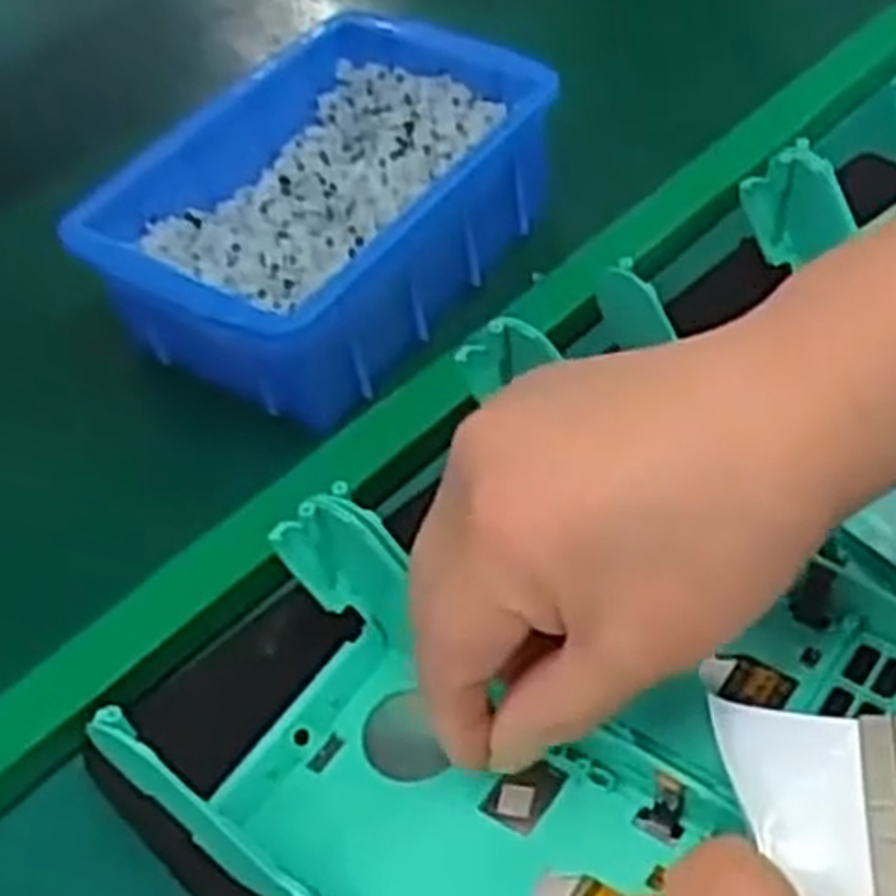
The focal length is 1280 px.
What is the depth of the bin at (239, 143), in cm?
43.0
